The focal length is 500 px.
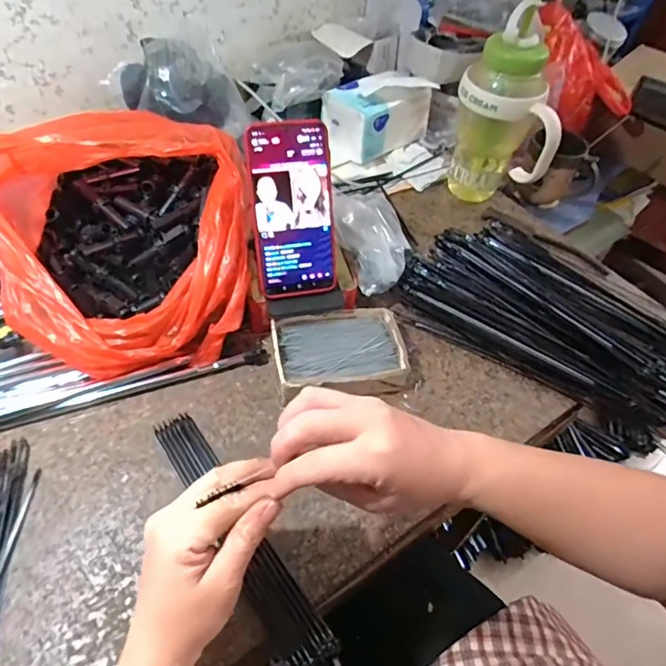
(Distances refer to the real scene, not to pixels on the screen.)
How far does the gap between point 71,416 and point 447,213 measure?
0.54 m

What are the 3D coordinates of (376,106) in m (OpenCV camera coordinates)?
(0.060, -0.309, 0.669)

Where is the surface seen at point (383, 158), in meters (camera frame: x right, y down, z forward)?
(0.077, -0.266, 0.753)

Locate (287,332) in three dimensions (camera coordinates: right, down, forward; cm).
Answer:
(-4.8, -0.1, 51.8)

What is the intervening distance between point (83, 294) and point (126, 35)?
38.8cm

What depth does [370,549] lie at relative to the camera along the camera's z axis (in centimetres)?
42.0

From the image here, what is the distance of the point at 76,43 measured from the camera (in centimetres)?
61.5

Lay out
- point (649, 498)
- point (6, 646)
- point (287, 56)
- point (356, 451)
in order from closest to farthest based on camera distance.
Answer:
1. point (356, 451)
2. point (649, 498)
3. point (6, 646)
4. point (287, 56)

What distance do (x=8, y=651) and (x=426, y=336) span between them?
1.482ft

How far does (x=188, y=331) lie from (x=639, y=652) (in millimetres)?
693

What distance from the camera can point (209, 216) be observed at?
470 millimetres

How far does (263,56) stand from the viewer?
2.534 ft

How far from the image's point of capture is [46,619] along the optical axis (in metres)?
0.37

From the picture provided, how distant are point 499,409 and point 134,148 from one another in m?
0.45

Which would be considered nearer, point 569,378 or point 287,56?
point 569,378

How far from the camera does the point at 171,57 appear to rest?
61.5 centimetres

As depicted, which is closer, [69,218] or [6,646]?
[6,646]

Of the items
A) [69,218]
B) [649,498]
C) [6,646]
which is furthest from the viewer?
[69,218]

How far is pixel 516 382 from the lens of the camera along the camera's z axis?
539 mm

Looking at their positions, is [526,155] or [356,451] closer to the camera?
[356,451]

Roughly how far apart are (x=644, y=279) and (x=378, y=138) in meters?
1.09

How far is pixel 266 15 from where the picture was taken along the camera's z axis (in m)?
0.74

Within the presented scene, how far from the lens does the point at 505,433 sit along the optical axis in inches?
19.64
